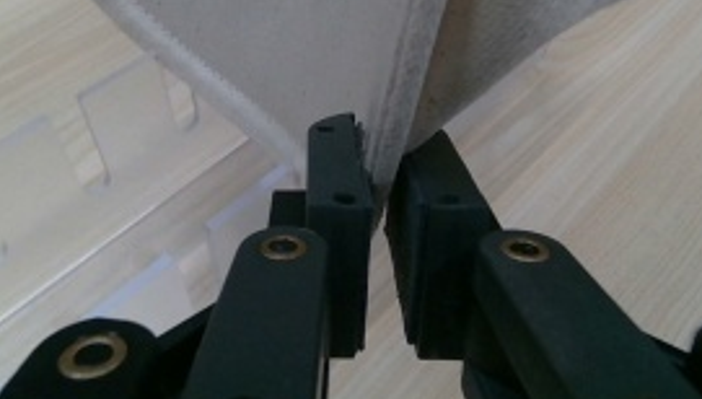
Operator: At what distance from the camera does the spot at column 45, row 195 appear?
A: 54.8 centimetres
B: 31.4 centimetres
C: 18.0 centimetres
Robot: C
Operator: What's the depth to the cap seen at column 281, row 22?
A: 3.0 centimetres
B: 13.0 centimetres
C: 6.2 centimetres
Robot: B
Operator: the depth at the spot at column 586, row 252?
A: 11.3 centimetres
B: 21.3 centimetres
Robot: B
Operator: How far does the spot at column 415, row 148 lie from the point of view of this shot?
A: 5.3 centimetres
B: 18.9 centimetres
C: 10.0 centimetres
D: 35.7 centimetres
Robot: C
Operator: Hey, which is nearer the camera, the spot at column 452, row 185 or the spot at column 286, row 351?
A: the spot at column 286, row 351
B: the spot at column 452, row 185
Robot: A
Operator: Let me know whether the spot at column 467, row 79 is farther from the camera than 3.6 centimetres.
A: Yes
B: No
Robot: A
Operator: Depth reading at the spot at column 86, row 221?
A: 28.3 centimetres
B: 20.2 centimetres
C: 14.4 centimetres
Robot: B
